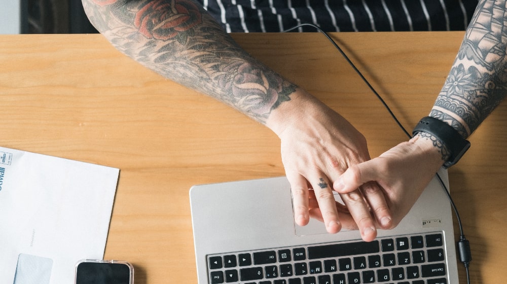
<question>How far is the black wristwatch at (444, 137) from the laptop key at (343, 249)? Measure in centimetres.</question>
<answer>22.0 centimetres.</answer>
<question>Estimate depth: the black wristwatch. Measure in centimetres.</question>
<answer>80.7 centimetres.</answer>
<question>How far is the point at (203, 37) to the point at (128, 31)? Measure in centimetres.</question>
<answer>10.9 centimetres.</answer>
<question>Range to the laptop key at (343, 249)? Measure in centimetres.</question>
<answer>78.8 centimetres.</answer>
